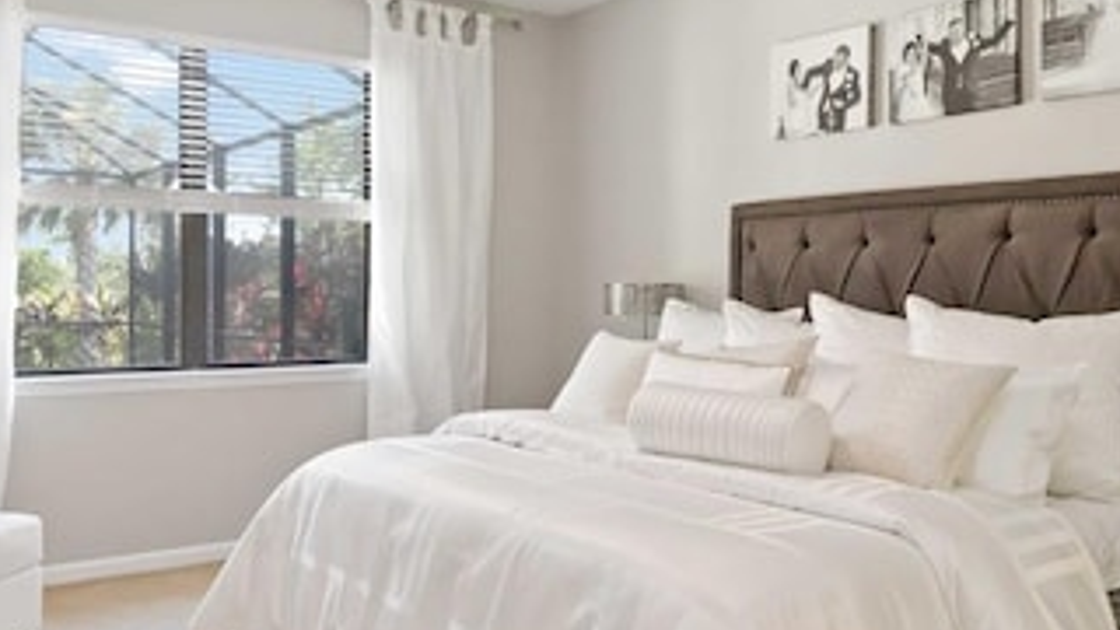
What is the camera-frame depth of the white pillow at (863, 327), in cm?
347.1
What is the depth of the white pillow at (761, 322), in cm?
370.5
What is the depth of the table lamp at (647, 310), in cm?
473.0
